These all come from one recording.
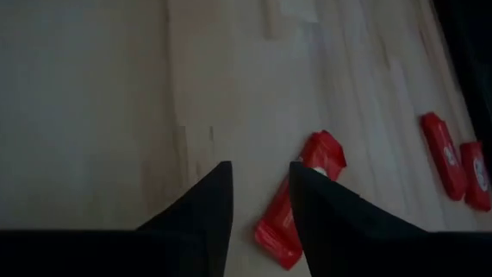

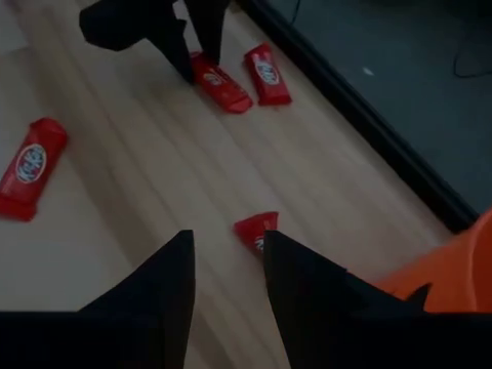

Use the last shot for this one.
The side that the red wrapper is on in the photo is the left.
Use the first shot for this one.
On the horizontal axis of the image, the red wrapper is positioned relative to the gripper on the right.
